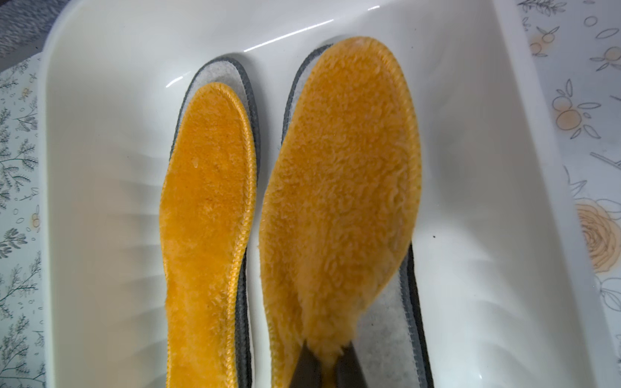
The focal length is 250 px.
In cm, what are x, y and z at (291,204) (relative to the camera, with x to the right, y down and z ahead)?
(-0.7, 0.4, 10.1)

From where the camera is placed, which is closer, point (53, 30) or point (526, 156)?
point (526, 156)

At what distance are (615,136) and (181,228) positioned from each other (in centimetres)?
26.8

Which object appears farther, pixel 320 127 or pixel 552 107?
pixel 552 107

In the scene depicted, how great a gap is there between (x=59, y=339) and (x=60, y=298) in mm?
20

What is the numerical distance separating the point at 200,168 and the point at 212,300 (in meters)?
0.080

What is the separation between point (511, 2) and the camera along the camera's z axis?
90mm

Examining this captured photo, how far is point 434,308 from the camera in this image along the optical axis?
0.480 feet

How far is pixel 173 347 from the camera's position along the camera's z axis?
0.167 meters

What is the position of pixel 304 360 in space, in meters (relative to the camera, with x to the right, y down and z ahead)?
(-0.002, 0.047, 0.075)

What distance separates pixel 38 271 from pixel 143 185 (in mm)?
166

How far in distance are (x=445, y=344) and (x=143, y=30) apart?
10.74 inches

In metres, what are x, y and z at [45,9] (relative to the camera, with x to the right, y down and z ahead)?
(-0.277, -0.180, 0.284)

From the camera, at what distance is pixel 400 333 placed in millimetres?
130

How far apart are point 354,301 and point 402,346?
8.1cm

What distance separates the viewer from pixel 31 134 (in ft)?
0.903

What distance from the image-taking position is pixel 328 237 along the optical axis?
83 millimetres

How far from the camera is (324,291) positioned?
76 millimetres

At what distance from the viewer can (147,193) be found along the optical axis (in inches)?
7.92

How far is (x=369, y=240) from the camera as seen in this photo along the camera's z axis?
0.255 feet

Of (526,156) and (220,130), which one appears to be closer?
(526,156)
